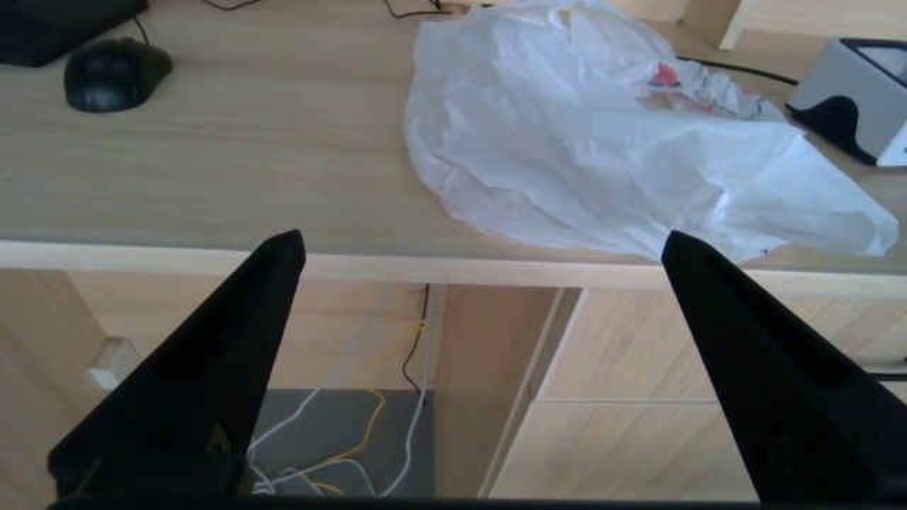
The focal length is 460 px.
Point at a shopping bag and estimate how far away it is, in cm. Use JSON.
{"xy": [595, 128], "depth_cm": 21.4}
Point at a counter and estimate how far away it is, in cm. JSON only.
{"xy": [255, 156], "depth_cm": 32.7}
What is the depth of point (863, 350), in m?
0.361
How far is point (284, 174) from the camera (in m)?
0.315
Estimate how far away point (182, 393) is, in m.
0.075
